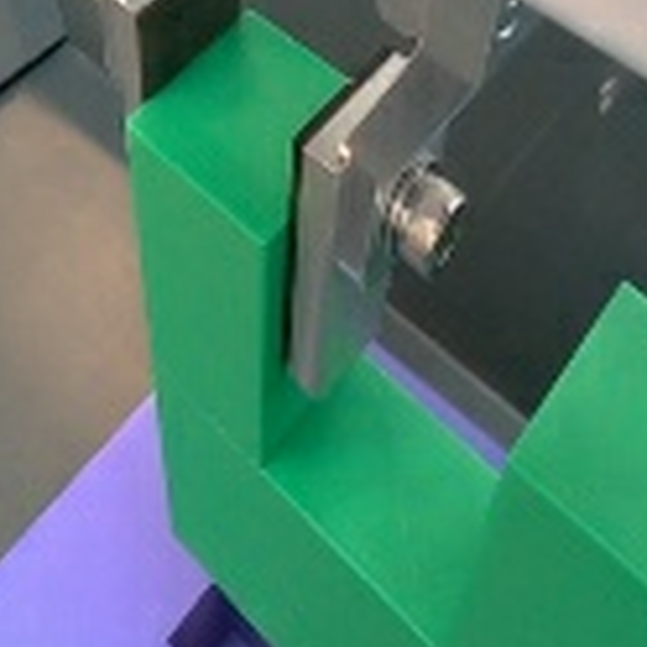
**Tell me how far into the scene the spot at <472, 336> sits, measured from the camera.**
About 415 millimeters.

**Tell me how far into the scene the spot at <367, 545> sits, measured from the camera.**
About 156 millimeters.

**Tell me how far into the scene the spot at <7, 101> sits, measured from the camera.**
About 504 millimeters.

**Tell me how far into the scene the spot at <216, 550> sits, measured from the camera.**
About 197 millimeters.

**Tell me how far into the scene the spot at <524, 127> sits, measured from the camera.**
About 361 millimeters.

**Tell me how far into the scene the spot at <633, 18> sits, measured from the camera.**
About 74 millimeters.

